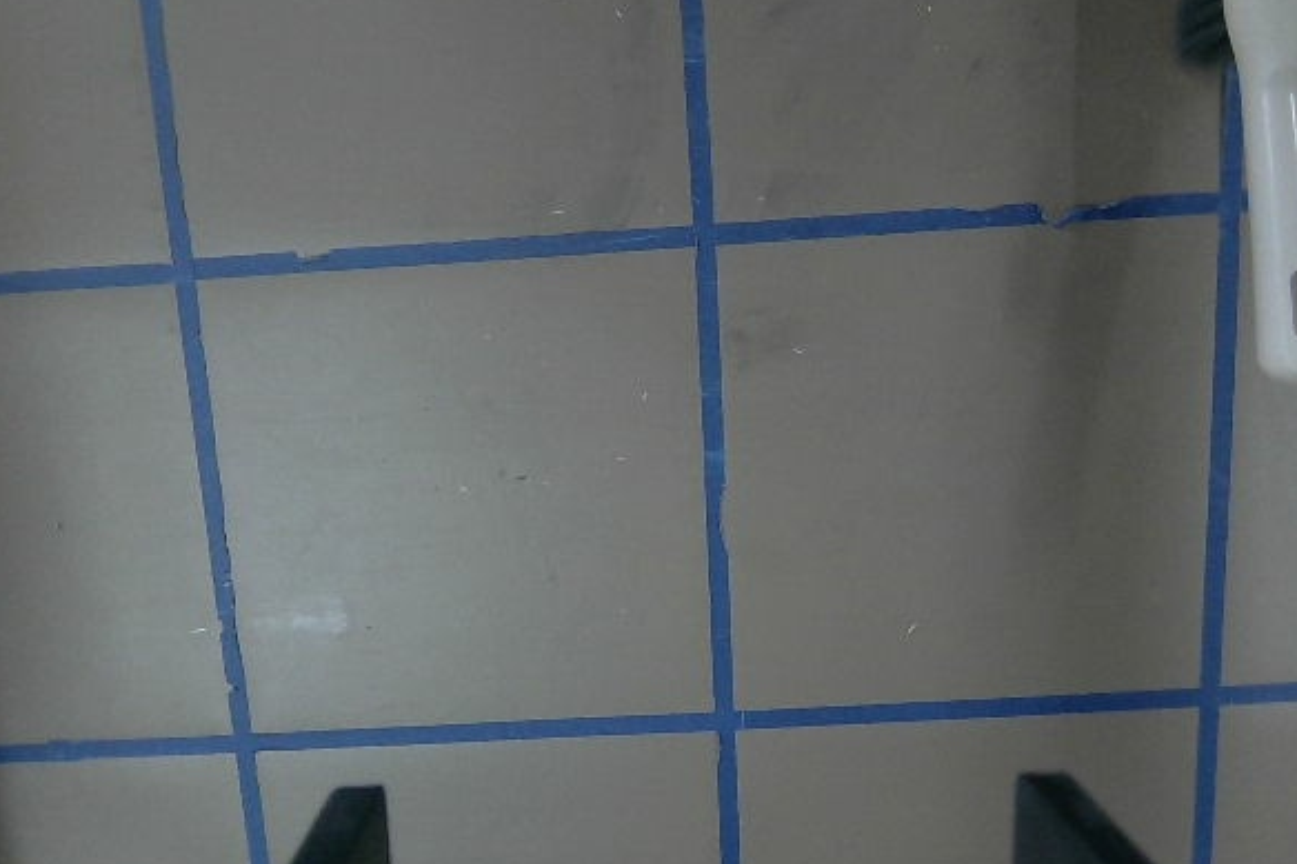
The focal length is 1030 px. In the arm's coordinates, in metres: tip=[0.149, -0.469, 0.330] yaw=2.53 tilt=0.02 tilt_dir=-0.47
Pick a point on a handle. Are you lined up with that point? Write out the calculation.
Handle: at (1282, 158)
Where the gripper would land: (664, 480)
Offset right in the image ≈ 0.243 m
Offset up in the image ≈ 0.133 m
Image right, in the arm's axes = (cos(yaw), sin(yaw)) = (cos(2.53), sin(2.53)) = (-0.819, 0.574)
Image up, in the arm's axes = (-sin(yaw), cos(yaw)) = (-0.574, -0.819)
Move = offset right × image right + offset up × image up = 0.243 × (-0.819, 0.574) + 0.133 × (-0.574, -0.819) = (-0.275, 0.031) m
Target = tip + move = (0.149, -0.469) + (-0.275, 0.031) = (-0.126, -0.438) m
Length of the move = √((-0.275)² + 0.031²) = 0.277 m
Lined up (within 0.02 m)? 0.277 ≥ 0.02, so no
